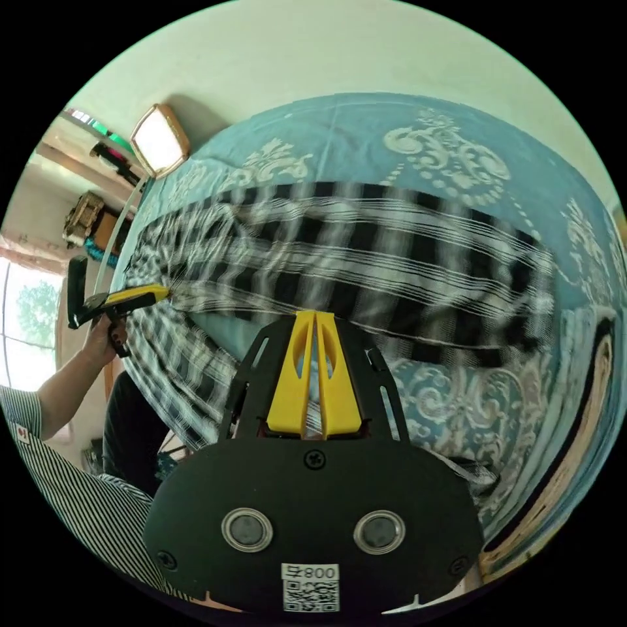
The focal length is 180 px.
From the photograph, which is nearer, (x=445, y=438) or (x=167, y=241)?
(x=445, y=438)

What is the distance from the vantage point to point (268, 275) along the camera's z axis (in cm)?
22.3

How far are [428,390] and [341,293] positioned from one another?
0.129 meters

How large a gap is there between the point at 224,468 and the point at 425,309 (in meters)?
0.184

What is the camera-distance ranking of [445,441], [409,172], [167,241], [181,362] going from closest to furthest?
[445,441]
[409,172]
[181,362]
[167,241]

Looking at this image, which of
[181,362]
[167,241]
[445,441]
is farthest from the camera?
[167,241]

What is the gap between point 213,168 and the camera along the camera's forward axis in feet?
1.139

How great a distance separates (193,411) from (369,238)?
33.9 cm

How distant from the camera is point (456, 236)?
5.96 inches

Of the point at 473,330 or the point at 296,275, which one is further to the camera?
the point at 296,275

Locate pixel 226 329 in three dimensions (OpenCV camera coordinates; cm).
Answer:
(-11.5, 1.3, 23.2)

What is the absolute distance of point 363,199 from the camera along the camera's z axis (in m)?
0.194

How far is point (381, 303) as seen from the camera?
0.171 metres

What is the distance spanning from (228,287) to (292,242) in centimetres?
11.0

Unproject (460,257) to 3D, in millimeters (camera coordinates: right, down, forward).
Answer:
(155, -64, 148)

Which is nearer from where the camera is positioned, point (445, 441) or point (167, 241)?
point (445, 441)

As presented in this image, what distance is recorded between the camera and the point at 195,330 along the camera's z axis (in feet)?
0.828

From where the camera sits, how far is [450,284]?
15.0cm

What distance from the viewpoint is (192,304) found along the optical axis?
0.270 m

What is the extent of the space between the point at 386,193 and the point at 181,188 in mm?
617

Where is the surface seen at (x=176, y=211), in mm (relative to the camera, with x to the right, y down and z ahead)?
(-378, -302, 377)

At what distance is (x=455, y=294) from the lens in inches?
5.76

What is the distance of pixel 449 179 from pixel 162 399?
0.587 meters
